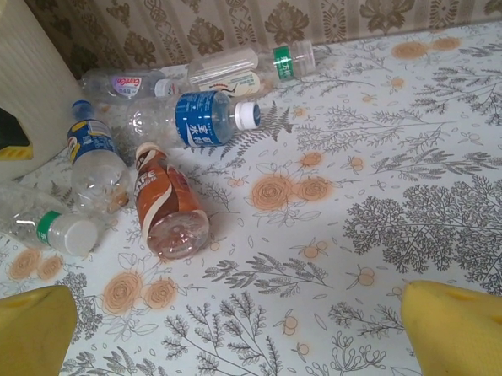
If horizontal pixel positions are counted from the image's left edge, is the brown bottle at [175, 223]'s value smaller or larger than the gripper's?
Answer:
Smaller
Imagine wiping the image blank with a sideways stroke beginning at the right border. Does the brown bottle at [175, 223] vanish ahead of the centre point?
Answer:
No
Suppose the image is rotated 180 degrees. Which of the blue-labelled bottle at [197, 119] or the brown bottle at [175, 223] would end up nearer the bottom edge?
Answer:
The blue-labelled bottle
